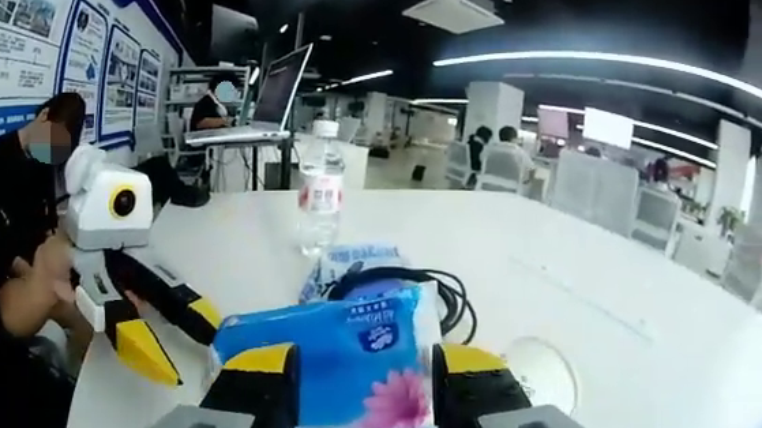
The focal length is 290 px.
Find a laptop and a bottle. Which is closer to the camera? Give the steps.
Laptop: pixel (269, 123), depth ≈ 73.8 cm
Bottle: pixel (321, 199), depth ≈ 35.0 cm
Compare the depths: 35.0 < 73.8
Answer: bottle
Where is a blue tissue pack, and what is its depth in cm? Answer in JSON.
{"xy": [366, 349], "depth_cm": 11.7}
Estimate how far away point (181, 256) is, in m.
0.335
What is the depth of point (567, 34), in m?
2.428
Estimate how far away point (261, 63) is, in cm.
143.1
